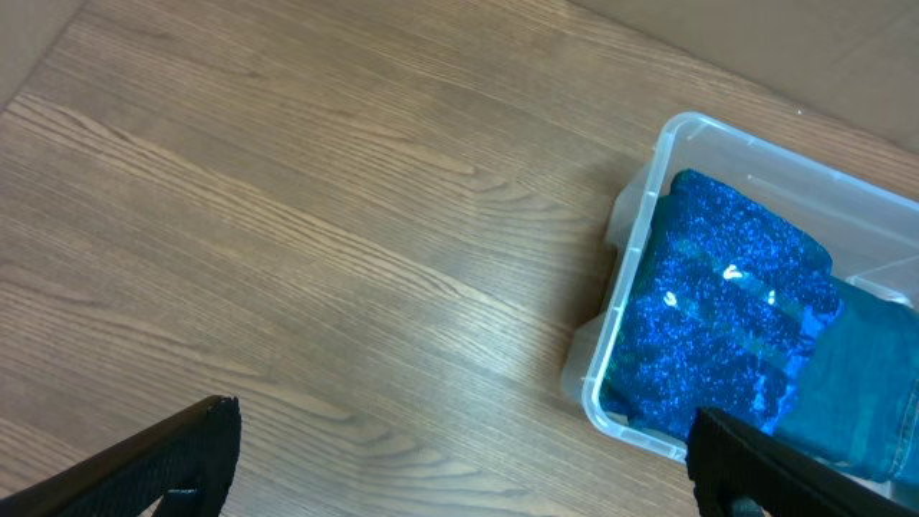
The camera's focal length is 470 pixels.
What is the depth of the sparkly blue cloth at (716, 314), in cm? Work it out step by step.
Real size ≈ 15.7 cm
Edges: (632, 288), (815, 345)
Size in the image = √((815 - 632)² + (345 - 288)²) = 192 px
Depth = focal length · real size / size in the image = 470 · 15.7 / 192 = 38.4 cm
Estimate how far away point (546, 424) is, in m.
0.459
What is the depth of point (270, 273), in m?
0.467
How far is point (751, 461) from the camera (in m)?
0.074
